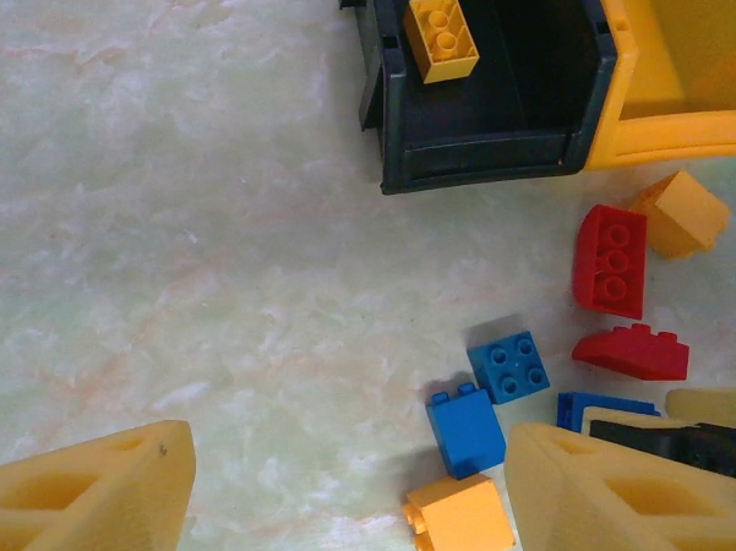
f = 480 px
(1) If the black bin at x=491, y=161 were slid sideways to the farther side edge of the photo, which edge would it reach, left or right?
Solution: Left.
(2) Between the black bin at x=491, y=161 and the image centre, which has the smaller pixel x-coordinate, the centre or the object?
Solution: The centre.
